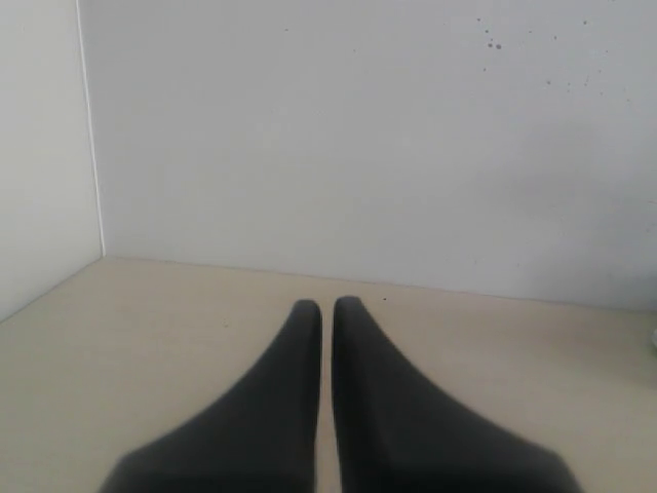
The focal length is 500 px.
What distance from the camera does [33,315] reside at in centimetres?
59.3

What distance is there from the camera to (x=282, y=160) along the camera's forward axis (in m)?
0.66

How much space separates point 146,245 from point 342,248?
0.957 feet

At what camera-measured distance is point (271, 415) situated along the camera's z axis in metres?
0.07

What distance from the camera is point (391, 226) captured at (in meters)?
0.67

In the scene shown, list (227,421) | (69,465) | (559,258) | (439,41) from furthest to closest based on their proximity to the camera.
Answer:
1. (559,258)
2. (439,41)
3. (69,465)
4. (227,421)

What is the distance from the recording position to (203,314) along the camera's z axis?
604 mm

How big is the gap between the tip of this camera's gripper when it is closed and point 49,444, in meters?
0.39

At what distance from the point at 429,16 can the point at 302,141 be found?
20.9 cm

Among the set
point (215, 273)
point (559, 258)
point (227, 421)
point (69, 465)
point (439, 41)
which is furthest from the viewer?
point (215, 273)

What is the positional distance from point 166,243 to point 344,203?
0.891ft

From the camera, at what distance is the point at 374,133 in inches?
24.84

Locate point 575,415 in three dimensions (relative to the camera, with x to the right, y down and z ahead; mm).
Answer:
(221, 170, 454)

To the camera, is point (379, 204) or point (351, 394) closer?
point (351, 394)

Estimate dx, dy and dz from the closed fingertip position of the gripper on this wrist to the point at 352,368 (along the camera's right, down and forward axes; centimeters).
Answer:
(0.3, -0.8, -3.5)

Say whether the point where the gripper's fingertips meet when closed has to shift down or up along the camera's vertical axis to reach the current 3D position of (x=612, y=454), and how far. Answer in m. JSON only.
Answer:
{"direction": "down", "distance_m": 0.153}

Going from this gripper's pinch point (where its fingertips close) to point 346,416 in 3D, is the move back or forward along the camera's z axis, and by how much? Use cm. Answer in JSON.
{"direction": "back", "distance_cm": 3.0}

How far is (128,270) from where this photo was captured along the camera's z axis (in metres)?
0.72

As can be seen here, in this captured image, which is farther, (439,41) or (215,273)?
(215,273)

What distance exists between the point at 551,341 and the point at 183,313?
16.76 inches

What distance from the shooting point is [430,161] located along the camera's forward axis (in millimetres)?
631

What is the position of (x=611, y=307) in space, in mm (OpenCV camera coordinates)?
(366, 108, 656)

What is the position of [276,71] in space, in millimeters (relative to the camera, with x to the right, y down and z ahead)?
(-62, -188, 625)

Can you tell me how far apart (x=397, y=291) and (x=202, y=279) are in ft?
0.88

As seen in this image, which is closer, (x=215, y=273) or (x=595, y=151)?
(x=595, y=151)

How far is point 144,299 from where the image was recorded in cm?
63.9

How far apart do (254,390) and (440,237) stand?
60.9 cm
